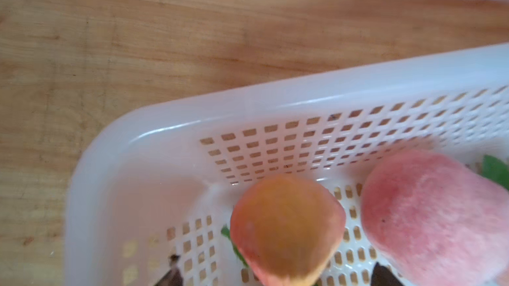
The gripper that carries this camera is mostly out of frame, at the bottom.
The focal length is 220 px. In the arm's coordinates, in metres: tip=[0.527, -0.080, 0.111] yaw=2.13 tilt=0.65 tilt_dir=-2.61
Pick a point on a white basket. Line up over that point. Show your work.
White basket: pixel (441, 102)
Spot straight below the gripper: (266, 239)
Error right in the image ≈ 0.085 m
Error up in the image ≈ 0.076 m
Image right, in the arm's axes = (cos(yaw), sin(yaw)) = (cos(2.13), sin(2.13)) = (-0.531, 0.848)
Image up, in the arm's axes = (-sin(yaw), cos(yaw)) = (-0.848, -0.531)
Move = error right × image right + error up × image up = 0.085 × (-0.531, 0.848) + 0.076 × (-0.848, -0.531) = (-0.110, 0.032) m
Goal = tip + move = (0.527, -0.080) + (-0.110, 0.032) = (0.417, -0.048) m
Distance to move = √((-0.110)² + 0.032²) = 0.115 m
Already lined up (within 0.02 m)? 0.115 ≥ 0.02, so no
